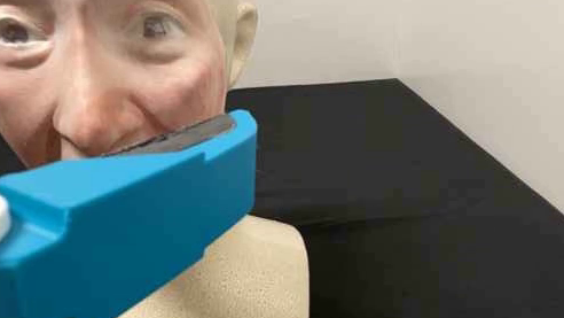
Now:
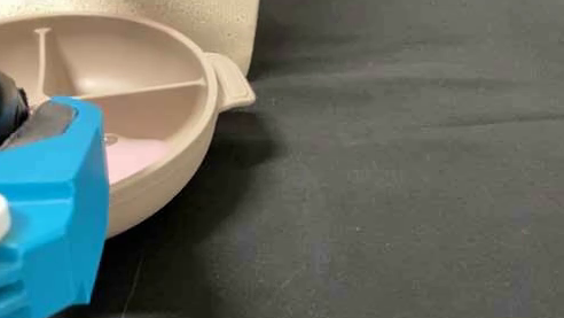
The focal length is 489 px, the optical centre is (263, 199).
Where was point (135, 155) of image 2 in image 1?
out of view
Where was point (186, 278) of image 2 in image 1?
out of view
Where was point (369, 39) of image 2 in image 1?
out of view
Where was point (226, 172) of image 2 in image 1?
out of view
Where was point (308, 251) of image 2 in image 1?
out of view
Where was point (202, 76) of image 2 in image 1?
out of view
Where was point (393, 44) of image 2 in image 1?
out of view
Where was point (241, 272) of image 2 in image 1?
out of view
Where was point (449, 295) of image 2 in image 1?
out of view
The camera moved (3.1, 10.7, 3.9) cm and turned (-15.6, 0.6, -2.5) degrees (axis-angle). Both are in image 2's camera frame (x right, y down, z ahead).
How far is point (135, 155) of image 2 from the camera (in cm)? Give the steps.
Same point in image 1: out of view, so can't triangulate
Depth ≈ 25.3 cm
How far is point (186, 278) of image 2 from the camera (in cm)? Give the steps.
Same point in image 1: out of view, so can't triangulate
Depth ≈ 21.5 cm
